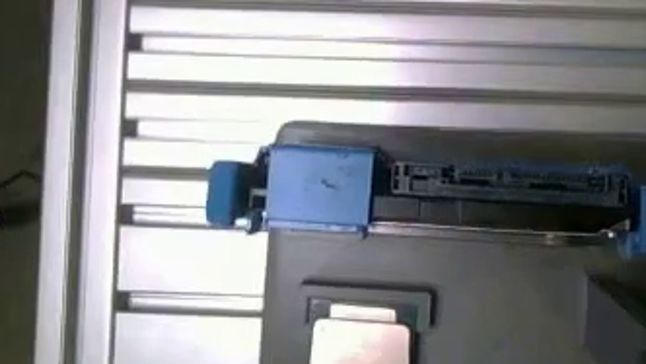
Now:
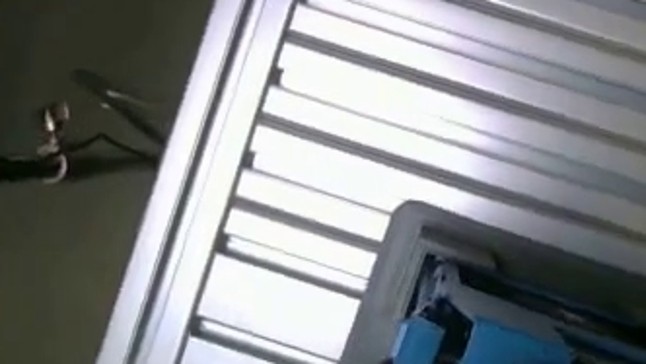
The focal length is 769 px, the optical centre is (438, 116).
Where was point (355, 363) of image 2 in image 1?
[278, 291]
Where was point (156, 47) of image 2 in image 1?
hidden
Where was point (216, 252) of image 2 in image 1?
[121, 225]
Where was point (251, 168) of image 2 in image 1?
[135, 135]
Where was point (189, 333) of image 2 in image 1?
[116, 310]
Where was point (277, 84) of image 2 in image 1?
[137, 49]
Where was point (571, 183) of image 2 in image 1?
[446, 64]
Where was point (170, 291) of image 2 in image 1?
[87, 276]
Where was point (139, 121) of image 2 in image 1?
hidden
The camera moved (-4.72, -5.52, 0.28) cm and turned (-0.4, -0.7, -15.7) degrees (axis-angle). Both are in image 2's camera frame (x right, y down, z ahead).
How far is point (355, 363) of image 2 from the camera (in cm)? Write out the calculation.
Same point in image 1: (278, 291)
Lens distortion: small
Corrected for the turn = (278, 291) rotated by (0.4, 0.7, 15.7) degrees = (247, 237)
Parallax in y = 237 - 363 = -126 px
Pixels from centre = 237 - 116 = 121 px
Depth = (focal length × move down - pixels from centre × move ahead) / parallax = (769 × (-5.52) - 121 × 0.28) / (-126) = (-4244.88 - 33.88) / (-126) = -4278.76 / (-126) = 34.0 cm
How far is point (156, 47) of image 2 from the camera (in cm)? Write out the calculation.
Same point in image 1: hidden, so can't triangulate
Depth ≈ 116.0 cm
